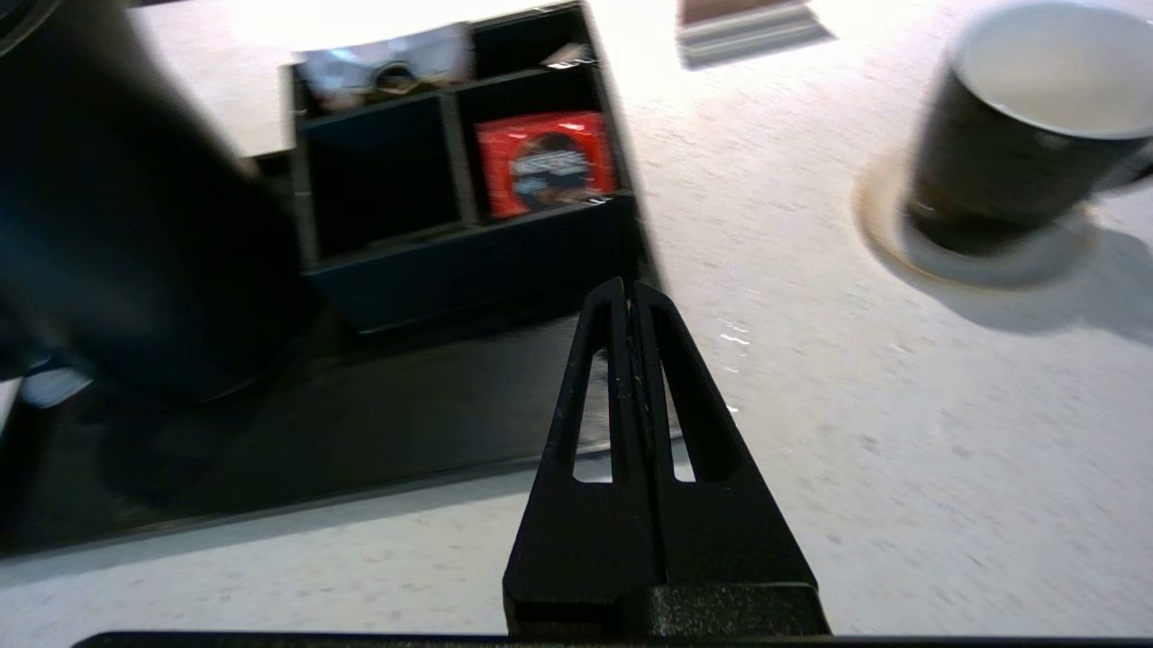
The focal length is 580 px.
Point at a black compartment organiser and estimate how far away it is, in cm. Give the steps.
Location: (410, 257)
Opposite edges: (296, 212), (619, 139)
Size in the image = √((619 − 296)² + (212 − 139)²) = 331 px
Actual size ≈ 16.5 cm
Distance = focal length × actual size ÷ size in the image = 580 × 16.5 ÷ 331 = 28.9 cm
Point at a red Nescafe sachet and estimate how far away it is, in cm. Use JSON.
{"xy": [546, 158], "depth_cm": 31.1}
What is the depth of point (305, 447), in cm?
30.0
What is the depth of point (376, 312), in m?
0.31
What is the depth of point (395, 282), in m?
0.29
